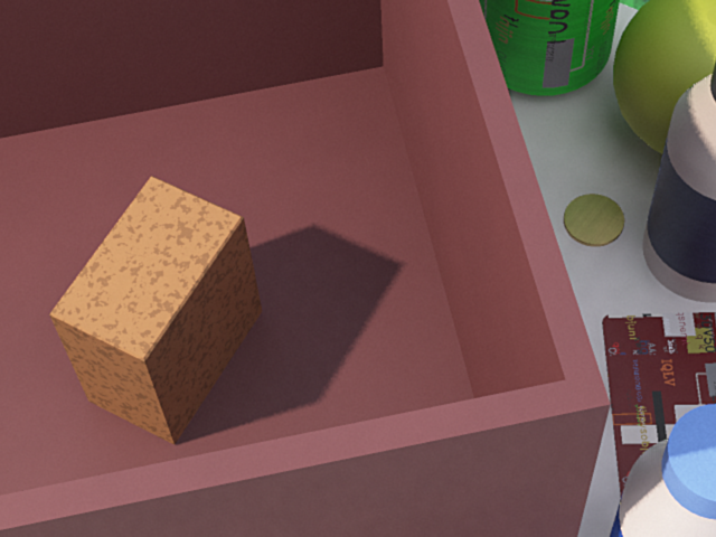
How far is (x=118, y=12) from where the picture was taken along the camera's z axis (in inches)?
22.81

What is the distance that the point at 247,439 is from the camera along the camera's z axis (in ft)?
1.81

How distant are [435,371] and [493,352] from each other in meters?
0.08

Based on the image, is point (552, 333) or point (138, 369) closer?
point (552, 333)

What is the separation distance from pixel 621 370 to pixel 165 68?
225 millimetres

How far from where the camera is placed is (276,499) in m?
0.38

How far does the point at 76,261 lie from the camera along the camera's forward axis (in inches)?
23.49

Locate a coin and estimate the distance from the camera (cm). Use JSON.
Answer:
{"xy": [593, 219], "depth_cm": 59.8}

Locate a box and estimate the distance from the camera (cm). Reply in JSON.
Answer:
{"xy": [160, 309], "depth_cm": 50.3}

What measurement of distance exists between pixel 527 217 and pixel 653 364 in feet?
0.60

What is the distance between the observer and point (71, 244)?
1.972ft

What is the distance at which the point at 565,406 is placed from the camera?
14.63 inches

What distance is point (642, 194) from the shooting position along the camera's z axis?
606 mm

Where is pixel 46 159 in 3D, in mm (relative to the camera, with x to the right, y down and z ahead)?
(-132, -46, 623)

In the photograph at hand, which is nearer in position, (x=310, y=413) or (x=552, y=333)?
(x=552, y=333)

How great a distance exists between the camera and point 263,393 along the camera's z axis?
563 millimetres

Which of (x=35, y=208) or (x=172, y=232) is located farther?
(x=35, y=208)

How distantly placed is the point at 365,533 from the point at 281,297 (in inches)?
7.30

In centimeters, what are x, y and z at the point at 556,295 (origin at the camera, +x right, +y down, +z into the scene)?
(5.2, 0.7, 38.8)
